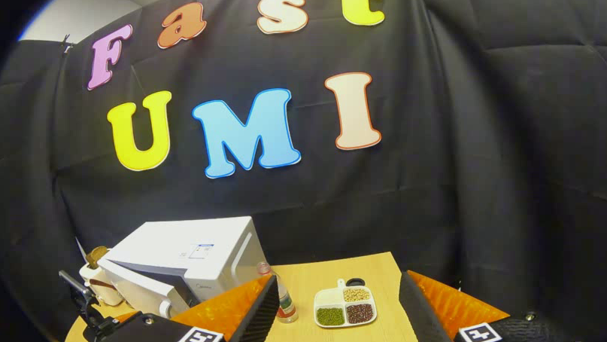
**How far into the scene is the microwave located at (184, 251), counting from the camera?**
Roughly 511 millimeters.

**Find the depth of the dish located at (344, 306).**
Roughly 527 millimeters.

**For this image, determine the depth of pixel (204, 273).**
Roughly 419 millimeters.

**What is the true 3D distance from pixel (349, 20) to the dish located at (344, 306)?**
Roughly 1104 millimeters.

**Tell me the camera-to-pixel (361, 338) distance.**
Roughly 419 millimeters.

